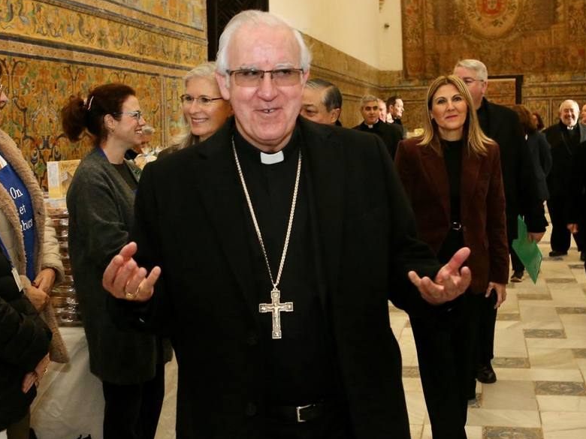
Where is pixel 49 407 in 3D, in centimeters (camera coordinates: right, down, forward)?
(-107, 83, 394)

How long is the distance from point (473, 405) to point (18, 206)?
132 inches

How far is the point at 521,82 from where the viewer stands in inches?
972

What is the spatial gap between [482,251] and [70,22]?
150 inches

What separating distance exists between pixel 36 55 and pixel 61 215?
2.12 metres

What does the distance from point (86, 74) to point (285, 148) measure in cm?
506

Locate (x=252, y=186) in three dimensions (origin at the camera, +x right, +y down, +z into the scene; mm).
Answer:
(-109, -89, 2447)

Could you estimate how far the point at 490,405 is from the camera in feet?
19.0

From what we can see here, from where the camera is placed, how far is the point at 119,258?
2170mm

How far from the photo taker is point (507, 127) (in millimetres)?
5701

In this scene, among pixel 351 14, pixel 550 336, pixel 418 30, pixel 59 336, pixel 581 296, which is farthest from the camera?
pixel 418 30

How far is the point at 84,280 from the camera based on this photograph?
3.73m

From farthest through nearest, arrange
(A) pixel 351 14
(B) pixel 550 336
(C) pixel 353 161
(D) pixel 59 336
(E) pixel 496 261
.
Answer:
(A) pixel 351 14 > (B) pixel 550 336 > (E) pixel 496 261 > (D) pixel 59 336 > (C) pixel 353 161

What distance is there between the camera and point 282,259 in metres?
2.38

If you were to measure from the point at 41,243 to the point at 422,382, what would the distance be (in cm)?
192

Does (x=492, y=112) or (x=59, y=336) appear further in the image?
(x=492, y=112)

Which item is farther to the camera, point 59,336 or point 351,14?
point 351,14

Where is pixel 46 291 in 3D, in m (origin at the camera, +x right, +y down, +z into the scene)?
(-0.99, 0.29, 3.62)

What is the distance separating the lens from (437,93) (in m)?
4.80

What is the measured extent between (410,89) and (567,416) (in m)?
20.5

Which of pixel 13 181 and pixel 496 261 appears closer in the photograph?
pixel 13 181

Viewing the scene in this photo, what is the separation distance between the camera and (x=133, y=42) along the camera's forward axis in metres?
8.29

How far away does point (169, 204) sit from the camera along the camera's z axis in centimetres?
239
